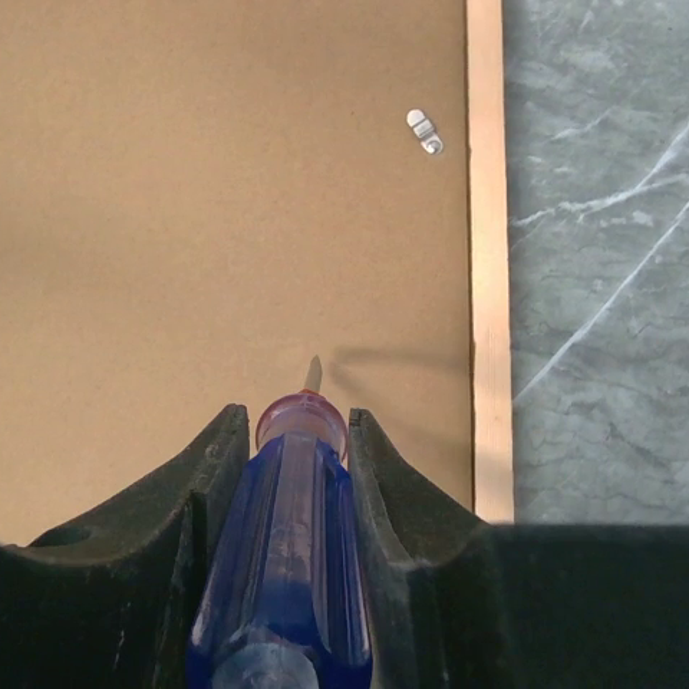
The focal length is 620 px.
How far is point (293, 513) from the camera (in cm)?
10.9
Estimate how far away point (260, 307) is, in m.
0.284
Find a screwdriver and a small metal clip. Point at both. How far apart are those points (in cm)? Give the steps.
Screwdriver: at (279, 638), depth ≈ 8.1 cm
Small metal clip: at (419, 122), depth ≈ 28.4 cm
Gap in the image plane ≈ 14.7 cm
Depth gap = 28.4 - 8.1 = 20.3 cm
Straight-line distance = √(gap in the image plane² + depth gap²) = √(14.7² + 20.3²) = 25.1 cm
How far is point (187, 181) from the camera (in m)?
0.294
